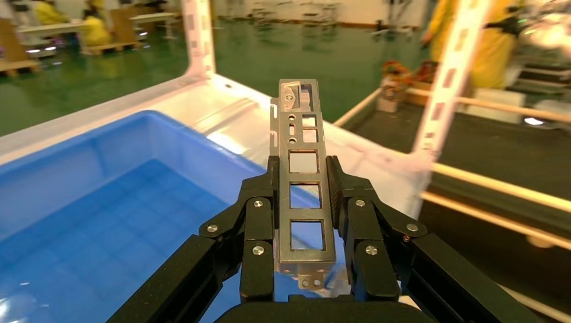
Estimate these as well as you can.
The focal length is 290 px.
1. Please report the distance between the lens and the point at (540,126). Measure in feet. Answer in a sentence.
From the viewpoint of this photo, the point at (540,126) is 4.3ft away.
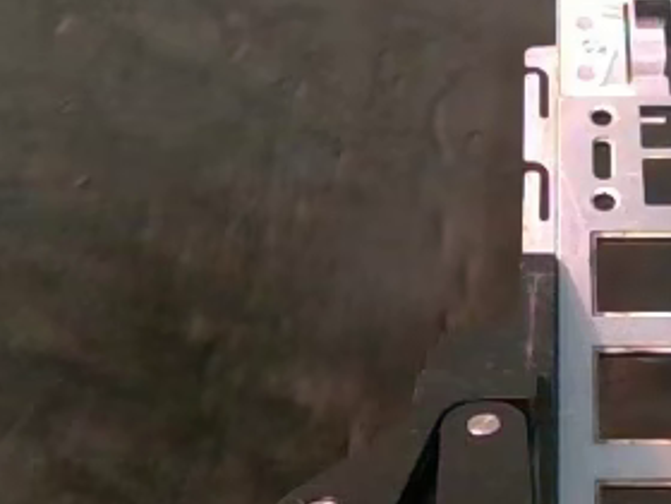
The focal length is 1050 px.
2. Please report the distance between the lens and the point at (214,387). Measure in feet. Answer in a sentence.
From the viewpoint of this photo, the point at (214,387) is 0.5ft away.
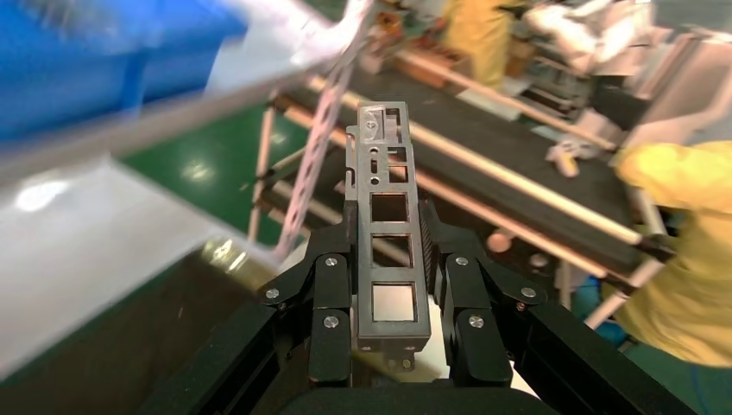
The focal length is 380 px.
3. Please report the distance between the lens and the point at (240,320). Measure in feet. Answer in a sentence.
From the viewpoint of this photo, the point at (240,320) is 0.3ft away.
